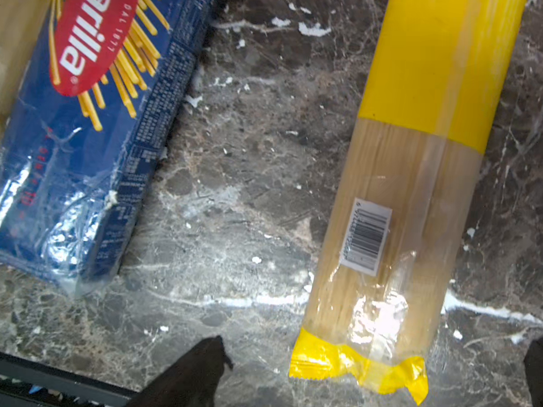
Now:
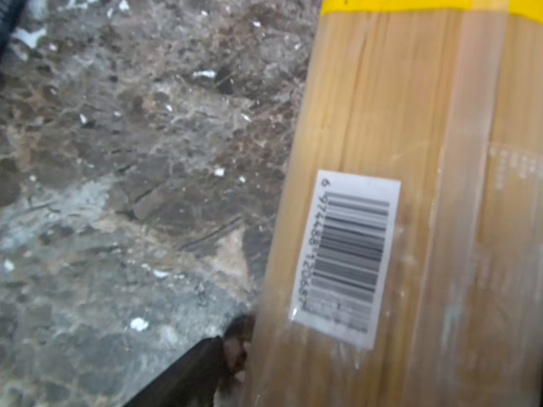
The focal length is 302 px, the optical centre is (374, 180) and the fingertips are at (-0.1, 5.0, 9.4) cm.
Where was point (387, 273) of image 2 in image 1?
[383, 247]
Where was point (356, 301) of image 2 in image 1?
[369, 257]
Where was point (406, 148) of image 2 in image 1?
[396, 195]
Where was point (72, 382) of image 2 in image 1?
[223, 284]
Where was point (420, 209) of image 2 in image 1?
[399, 223]
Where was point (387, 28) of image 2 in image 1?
[393, 134]
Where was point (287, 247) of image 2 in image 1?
[338, 231]
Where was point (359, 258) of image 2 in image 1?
[372, 239]
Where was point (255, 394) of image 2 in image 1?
[321, 293]
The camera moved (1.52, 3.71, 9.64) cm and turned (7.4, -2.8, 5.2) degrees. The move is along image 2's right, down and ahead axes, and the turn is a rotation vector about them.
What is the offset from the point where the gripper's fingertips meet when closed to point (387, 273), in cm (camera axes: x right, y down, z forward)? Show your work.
In image 1: (383, 247)
Lens distortion: small
Without the rotation = (383, 247) rotated by (-7.4, 2.8, -5.2) degrees = (407, 288)
Disparity in x = 407 − 387 = 20 px
Pixels from centre = 407 − 374 = 33 px
Depth = (focal length × move right − pixels from centre × move ahead) ÷ disparity = (302 × 1.52 − 33 × 9.64) ÷ 20 = (459.04 − 318.12) ÷ 20 = 140.92 ÷ 20 = 7.0 cm
Right of the camera ≈ 0.3 cm
Down from the camera ≈ 2.0 cm
From the fingertips = (right, down, depth) − fingertips = (0.3, 2.0, 7.0) − (-0.1, 5.0, 9.4) = (0.4, -3.0, -2.4) cm
If I closed now, would that point be between the fingertips? no
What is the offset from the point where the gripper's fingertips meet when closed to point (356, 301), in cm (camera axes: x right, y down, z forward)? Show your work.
In image 1: (369, 257)
Lens distortion: small
Without the rotation = (369, 257) rotated by (-7.4, 2.8, -5.2) degrees = (393, 300)
Disparity in x = 393 − 356 = 37 px
Pixels from centre = 393 − 374 = 19 px
Depth = (focal length × move right − pixels from centre × move ahead) ÷ disparity = (302 × 1.52 − 19 × 9.64) ÷ 37 = (459.04 − 183.16) ÷ 37 = 275.88 ÷ 37 = 7.5 cm
Right of the camera ≈ -0.4 cm
Down from the camera ≈ 2.8 cm
From the fingertips = (right, down, depth) − fingertips = (-0.4, 2.8, 7.5) − (-0.1, 5.0, 9.4) = (-0.3, -2.2, -1.9) cm
If I closed now, would that point be between the fingertips? no
